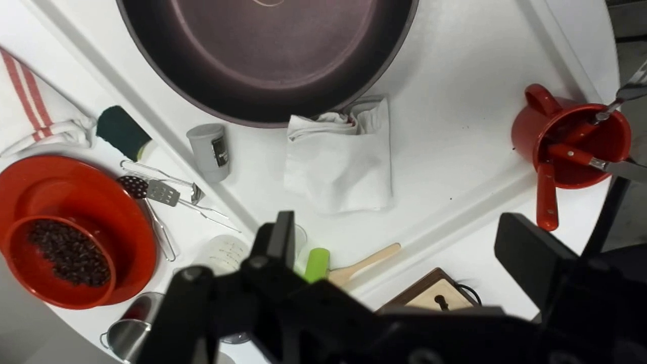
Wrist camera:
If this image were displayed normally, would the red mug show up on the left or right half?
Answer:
right
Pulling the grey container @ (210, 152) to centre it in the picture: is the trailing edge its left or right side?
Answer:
left
